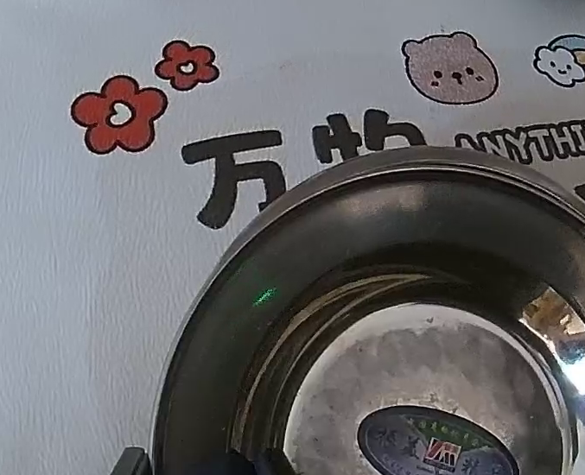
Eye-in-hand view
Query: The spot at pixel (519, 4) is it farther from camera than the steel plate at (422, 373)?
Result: yep
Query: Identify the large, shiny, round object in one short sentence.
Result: It is a metal bowl or basin with an oval label inside.
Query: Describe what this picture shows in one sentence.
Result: A shiny metal bowl sits on a white surface printed with cartoon flowers, a bear face, a cloud and some lettering.
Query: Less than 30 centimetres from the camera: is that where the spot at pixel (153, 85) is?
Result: yep
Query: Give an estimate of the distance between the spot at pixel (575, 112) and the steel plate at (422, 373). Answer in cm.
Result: 14.8
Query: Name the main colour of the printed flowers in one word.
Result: Red
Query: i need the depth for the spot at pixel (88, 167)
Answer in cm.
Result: 21.5
